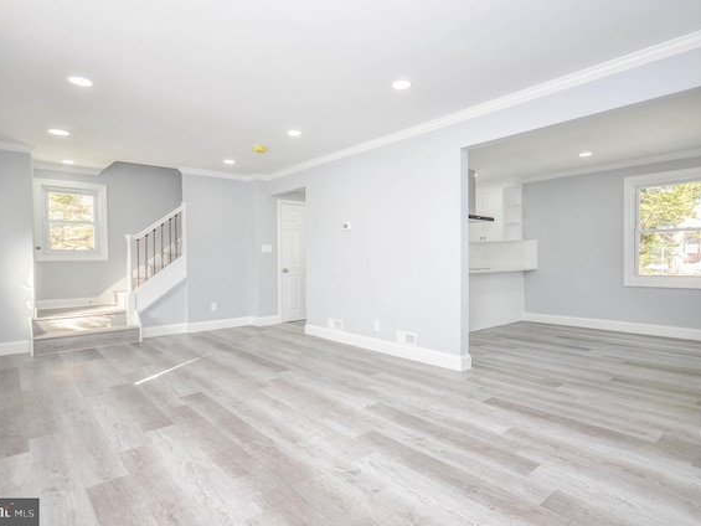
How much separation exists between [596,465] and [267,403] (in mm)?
2277

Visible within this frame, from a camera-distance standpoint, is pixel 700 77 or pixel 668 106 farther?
pixel 668 106

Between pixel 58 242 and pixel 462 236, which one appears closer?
pixel 462 236

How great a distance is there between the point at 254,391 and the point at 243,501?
1624mm

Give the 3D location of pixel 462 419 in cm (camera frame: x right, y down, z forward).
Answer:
(81, 113, 287)

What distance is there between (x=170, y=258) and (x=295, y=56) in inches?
182

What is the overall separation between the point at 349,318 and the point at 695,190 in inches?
200

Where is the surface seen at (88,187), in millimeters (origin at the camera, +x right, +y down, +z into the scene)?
(-4459, -1278, 6792)

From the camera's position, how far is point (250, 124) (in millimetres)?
4236

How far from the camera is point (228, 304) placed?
6687mm

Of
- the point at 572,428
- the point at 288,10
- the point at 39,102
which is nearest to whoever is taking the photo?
the point at 288,10

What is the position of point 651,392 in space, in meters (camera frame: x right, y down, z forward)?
(2.58, 1.11, 3.40)

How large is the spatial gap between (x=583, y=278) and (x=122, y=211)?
8049mm

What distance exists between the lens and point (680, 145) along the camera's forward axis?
5146mm

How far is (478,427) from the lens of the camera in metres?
2.74

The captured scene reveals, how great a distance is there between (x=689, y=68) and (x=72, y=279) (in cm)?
817

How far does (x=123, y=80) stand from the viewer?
10.3 ft

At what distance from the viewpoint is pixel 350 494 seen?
1.99m

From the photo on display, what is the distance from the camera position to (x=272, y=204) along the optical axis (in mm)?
6971

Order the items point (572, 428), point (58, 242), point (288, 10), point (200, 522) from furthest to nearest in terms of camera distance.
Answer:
point (58, 242), point (572, 428), point (288, 10), point (200, 522)

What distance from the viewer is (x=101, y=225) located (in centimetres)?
694

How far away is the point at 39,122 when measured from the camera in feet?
13.5

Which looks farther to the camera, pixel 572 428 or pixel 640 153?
pixel 640 153
